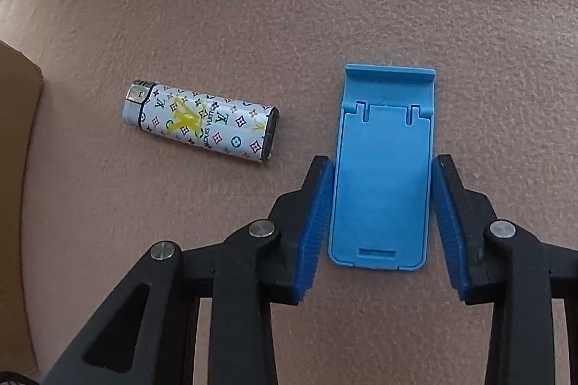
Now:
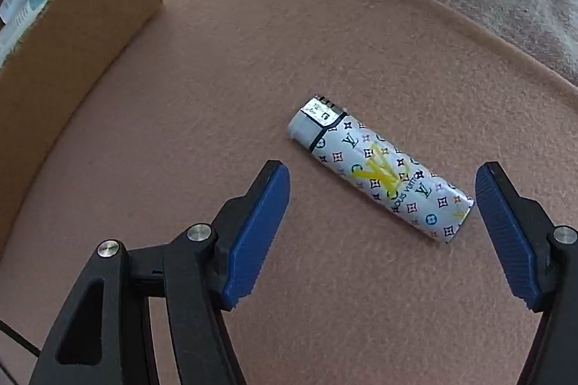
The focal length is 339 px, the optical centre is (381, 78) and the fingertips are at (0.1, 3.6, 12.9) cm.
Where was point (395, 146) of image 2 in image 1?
[196, 91]
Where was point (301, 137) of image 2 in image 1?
[132, 120]
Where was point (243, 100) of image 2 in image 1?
[101, 116]
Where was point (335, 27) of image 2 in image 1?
[144, 24]
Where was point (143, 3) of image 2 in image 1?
[29, 85]
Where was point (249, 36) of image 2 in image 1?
[95, 67]
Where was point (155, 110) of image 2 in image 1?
[59, 160]
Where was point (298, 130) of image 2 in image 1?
[128, 115]
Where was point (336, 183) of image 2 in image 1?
[169, 145]
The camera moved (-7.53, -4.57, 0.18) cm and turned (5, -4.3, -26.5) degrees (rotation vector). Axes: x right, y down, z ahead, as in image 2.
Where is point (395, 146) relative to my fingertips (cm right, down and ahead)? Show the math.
In image 1: (196, 91)
Lens distortion: too large to triangulate
Depth ≈ 14.5 cm
Right of the camera = (x - centre x) * depth / focal length = (395 - 381) * 14.5 / 339 = 0.6 cm
Down from the camera = (y - centre y) * depth / focal length = (146 - 78) * 14.5 / 339 = 2.9 cm
From the fingertips = (right, down, depth) - fingertips = (0.6, 2.9, 14.5) - (0.1, 3.6, 12.9) = (0.5, -0.7, 1.6) cm
Is that point where the fingertips would close? no
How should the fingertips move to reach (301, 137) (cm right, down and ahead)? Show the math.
In image 1: (132, 120)
Lens distortion: too large to triangulate
Depth ≈ 13.5 cm
Right of the camera = (x - centre x) * depth / focal length = (301 - 381) * 13.5 / 339 = -3.2 cm
Down from the camera = (y - centre y) * depth / focal length = (137 - 78) * 13.5 / 339 = 2.3 cm
From the fingertips = (right, down, depth) - fingertips = (-3.2, 2.3, 13.5) - (0.1, 3.6, 12.9) = (-3.3, -1.3, 0.6) cm
Is that point where the fingertips would close? maybe
